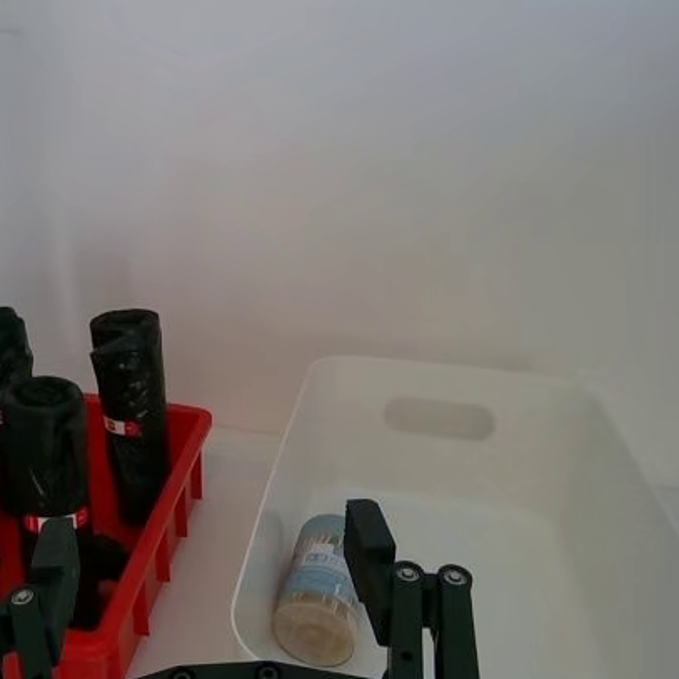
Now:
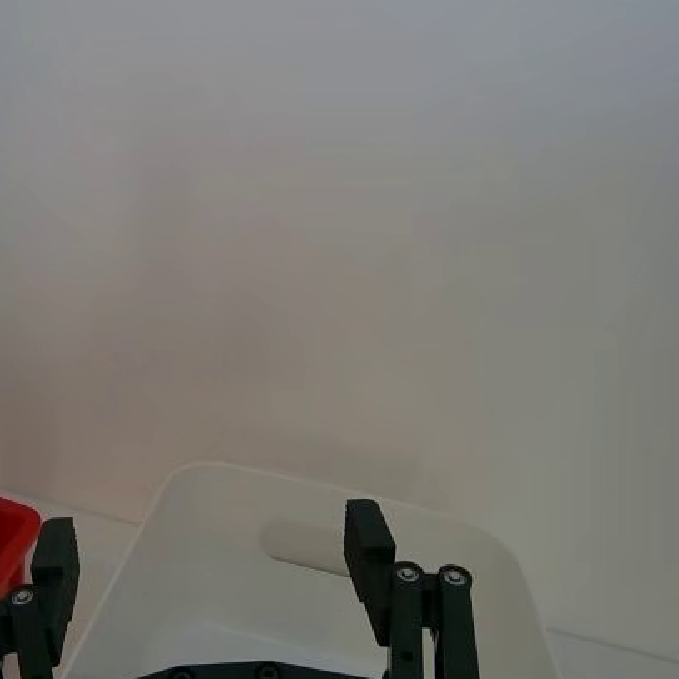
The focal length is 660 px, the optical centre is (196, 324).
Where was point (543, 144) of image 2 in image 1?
[583, 71]
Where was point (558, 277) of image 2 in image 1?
[608, 176]
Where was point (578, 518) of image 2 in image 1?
[649, 378]
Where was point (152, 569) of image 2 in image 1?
[307, 436]
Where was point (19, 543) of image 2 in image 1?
[197, 434]
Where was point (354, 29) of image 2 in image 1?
[422, 2]
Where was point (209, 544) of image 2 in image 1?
[345, 423]
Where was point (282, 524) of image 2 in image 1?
[403, 400]
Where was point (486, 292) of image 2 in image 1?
[549, 197]
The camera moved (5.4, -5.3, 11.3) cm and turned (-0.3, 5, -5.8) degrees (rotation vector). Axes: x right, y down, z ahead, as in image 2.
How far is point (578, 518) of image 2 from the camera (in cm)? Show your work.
Same point in image 1: (649, 378)
Lens distortion: small
With the camera's turn undone = (649, 378) rotated by (0.3, -5, 5.8) degrees = (562, 412)
Parallax in y = 412 - 518 = -106 px
Pixels from centre = 412 - 324 = 88 px
Depth = (focal length * move down - pixels from centre * move ahead) / parallax = (660 * (-5.3) - 88 * 11.3) / (-106) = (-3498 - 994.4) / (-106) = -4492.4 / (-106) = 42.4 cm
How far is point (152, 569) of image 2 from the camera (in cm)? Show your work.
Same point in image 1: (307, 436)
Lens distortion: small
With the camera's turn undone = (307, 436) rotated by (0.3, -5, 5.8) degrees = (237, 439)
Parallax in y = 439 - 569 = -130 px
Pixels from centre = 439 - 324 = 115 px
Depth = (focal length * move down - pixels from centre * move ahead) / parallax = (660 * (-5.3) - 115 * 11.3) / (-130) = (-3498 - 1299.5) / (-130) = -4797.5 / (-130) = 36.9 cm
